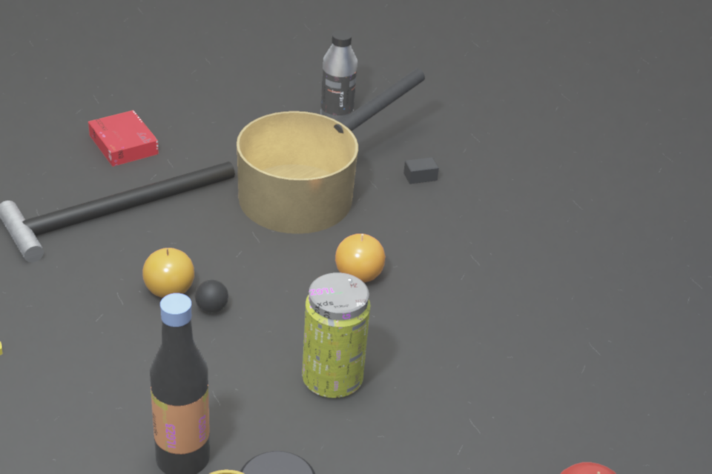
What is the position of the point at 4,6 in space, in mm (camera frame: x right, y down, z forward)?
(-632, -415, 2035)

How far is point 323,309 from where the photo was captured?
4.136 feet

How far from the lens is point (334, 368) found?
4.293 ft

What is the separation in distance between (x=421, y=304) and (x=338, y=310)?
25.2 cm

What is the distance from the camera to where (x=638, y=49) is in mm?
2064

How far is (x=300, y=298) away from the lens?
4.858 feet

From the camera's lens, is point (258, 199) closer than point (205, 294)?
No

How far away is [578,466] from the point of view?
47.15 inches

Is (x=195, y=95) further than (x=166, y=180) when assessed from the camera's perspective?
Yes

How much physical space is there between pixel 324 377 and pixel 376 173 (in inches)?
18.61

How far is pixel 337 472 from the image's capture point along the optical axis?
4.135ft

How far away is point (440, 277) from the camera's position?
153.2 centimetres

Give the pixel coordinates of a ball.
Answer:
[211,296]

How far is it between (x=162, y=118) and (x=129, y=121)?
0.245ft

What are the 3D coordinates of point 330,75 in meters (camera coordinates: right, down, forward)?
(-0.040, -0.252, 1.758)

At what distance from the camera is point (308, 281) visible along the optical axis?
150.8 centimetres

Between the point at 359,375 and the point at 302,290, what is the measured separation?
0.637 ft

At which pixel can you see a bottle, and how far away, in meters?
(339, 78), 1.756 meters

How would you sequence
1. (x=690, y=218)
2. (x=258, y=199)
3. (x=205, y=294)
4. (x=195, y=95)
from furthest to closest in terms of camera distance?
(x=195, y=95) → (x=690, y=218) → (x=258, y=199) → (x=205, y=294)
